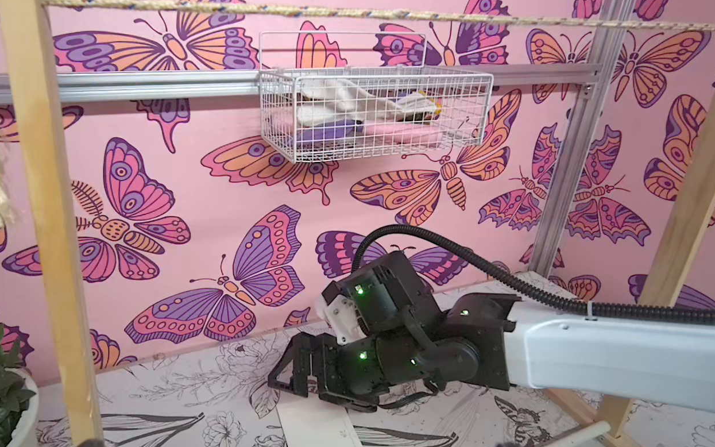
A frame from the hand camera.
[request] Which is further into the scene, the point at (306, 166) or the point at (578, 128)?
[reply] The point at (578, 128).
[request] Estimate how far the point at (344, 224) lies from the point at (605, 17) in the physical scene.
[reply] 58.7 cm.
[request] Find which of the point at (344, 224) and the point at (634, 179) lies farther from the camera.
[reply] The point at (634, 179).
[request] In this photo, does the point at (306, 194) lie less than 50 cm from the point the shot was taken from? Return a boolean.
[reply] False
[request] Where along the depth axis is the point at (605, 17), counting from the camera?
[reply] 78.7 cm.
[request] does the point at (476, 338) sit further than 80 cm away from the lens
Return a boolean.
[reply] False
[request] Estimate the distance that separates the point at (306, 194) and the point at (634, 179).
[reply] 61.5 cm.
